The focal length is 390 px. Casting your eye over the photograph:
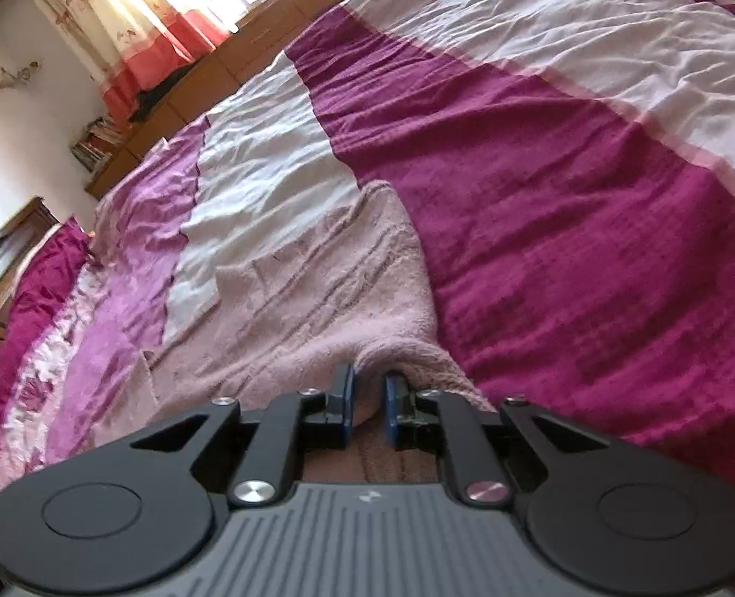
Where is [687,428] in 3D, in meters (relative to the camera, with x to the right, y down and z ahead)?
(0.107, 0.045, 0.094)

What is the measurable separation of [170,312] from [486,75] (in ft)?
1.474

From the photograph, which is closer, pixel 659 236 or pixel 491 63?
pixel 659 236

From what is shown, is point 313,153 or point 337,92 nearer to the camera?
point 313,153

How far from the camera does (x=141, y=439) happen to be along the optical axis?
0.068 meters

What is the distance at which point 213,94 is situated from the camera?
6.355 feet

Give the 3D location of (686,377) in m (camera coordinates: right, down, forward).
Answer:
(0.116, 0.031, 0.106)

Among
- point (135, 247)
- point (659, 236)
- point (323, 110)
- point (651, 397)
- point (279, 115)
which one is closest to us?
point (651, 397)

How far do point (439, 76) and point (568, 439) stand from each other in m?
0.422

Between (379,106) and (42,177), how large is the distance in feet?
8.018

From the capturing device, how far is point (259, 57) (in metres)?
1.874

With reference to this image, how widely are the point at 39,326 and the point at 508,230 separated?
1.214 meters

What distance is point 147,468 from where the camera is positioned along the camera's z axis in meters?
0.058

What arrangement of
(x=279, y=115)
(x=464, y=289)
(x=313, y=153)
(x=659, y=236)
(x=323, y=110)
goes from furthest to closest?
(x=279, y=115), (x=323, y=110), (x=313, y=153), (x=464, y=289), (x=659, y=236)

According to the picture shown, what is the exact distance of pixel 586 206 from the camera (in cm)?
18.0

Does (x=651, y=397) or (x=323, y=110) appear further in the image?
(x=323, y=110)

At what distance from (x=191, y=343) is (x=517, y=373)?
0.310 metres

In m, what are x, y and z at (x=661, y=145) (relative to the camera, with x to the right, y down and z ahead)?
(0.164, -0.083, 0.161)

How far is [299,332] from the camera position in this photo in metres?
0.249

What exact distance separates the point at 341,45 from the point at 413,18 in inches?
7.53

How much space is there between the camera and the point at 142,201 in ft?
2.761

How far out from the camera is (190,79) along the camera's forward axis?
1.867 meters

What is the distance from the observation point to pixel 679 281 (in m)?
0.126
